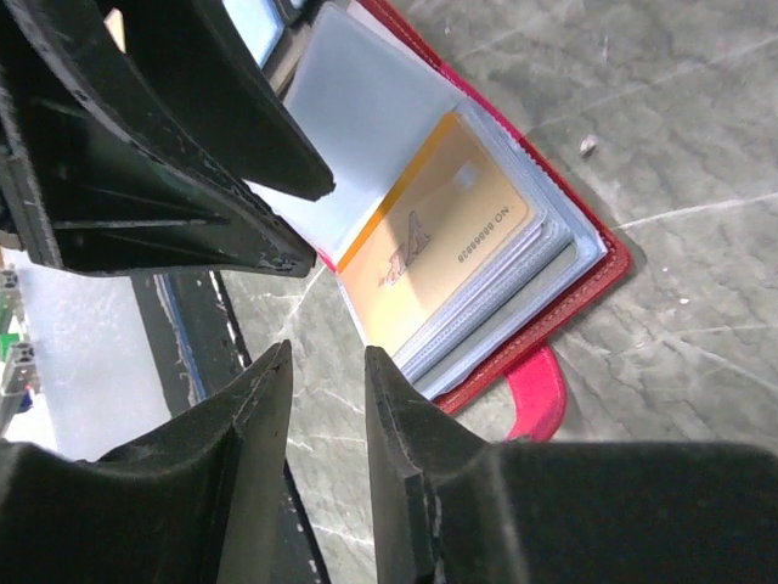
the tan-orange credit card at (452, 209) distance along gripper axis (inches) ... 2.3
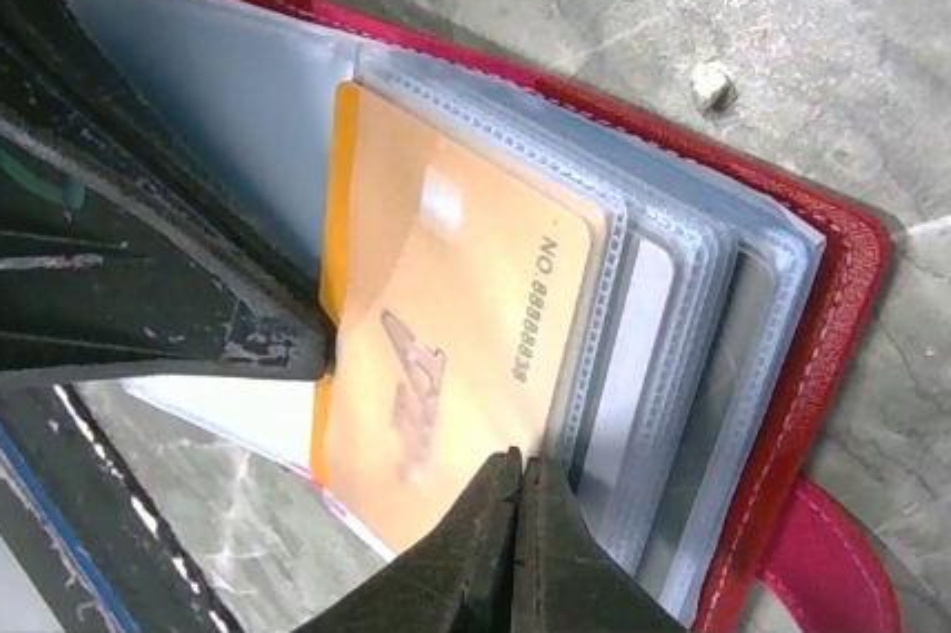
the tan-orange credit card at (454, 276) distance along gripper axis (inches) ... 0.9
